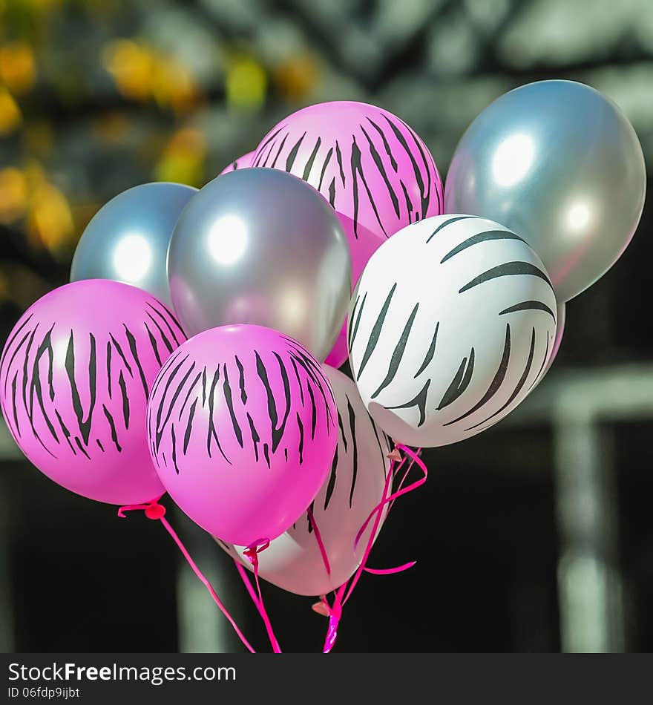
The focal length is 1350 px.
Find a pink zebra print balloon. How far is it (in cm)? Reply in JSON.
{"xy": [358, 174], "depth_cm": 181.7}
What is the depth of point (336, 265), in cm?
172.1
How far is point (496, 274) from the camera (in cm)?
164.4
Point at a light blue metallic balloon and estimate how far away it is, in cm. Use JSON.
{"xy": [554, 177], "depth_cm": 175.2}
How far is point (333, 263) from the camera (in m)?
1.717
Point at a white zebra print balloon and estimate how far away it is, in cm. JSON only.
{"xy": [450, 328], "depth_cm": 163.5}
